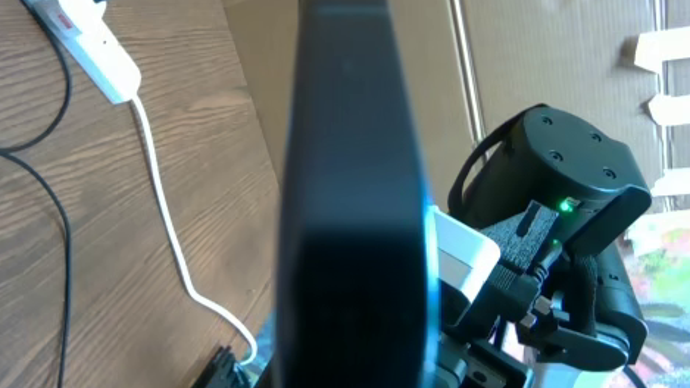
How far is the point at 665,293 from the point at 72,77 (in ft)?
3.731

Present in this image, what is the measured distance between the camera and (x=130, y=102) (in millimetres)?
642

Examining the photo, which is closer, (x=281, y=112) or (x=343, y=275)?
(x=343, y=275)

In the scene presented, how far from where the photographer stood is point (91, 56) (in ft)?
1.827

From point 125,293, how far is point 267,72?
586mm

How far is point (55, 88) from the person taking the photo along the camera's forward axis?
525 mm

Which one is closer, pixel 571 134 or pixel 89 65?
pixel 571 134

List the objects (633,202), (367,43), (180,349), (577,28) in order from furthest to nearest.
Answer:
(577,28) → (180,349) → (633,202) → (367,43)

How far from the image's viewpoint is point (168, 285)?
2.155 feet

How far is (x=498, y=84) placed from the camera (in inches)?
36.44

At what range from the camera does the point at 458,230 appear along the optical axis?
176mm

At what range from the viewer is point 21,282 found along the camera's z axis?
17.57 inches

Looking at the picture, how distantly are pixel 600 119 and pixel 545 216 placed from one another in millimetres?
832

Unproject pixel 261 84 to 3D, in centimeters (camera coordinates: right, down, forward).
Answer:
(-18.1, -23.5, 102.1)

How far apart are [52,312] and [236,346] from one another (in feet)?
1.225

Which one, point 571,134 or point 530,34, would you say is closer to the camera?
point 571,134

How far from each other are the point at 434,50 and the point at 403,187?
929 millimetres

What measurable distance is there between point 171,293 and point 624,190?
587mm

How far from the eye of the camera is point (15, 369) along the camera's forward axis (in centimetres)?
42.5

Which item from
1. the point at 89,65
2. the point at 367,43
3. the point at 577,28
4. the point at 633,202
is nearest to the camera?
the point at 367,43

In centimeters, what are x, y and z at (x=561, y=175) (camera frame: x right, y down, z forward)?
(9.7, -0.8, 22.4)

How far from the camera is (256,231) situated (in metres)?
0.939

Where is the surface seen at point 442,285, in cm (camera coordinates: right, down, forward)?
(3.4, 3.2, 17.1)
